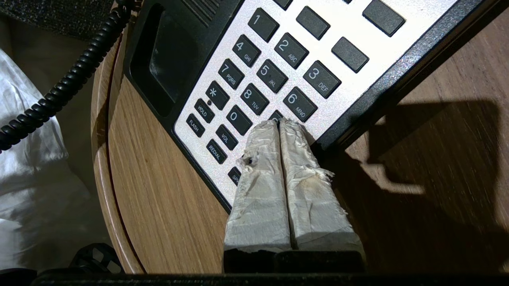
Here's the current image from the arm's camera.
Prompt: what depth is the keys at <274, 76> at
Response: It's 0.12 m away.

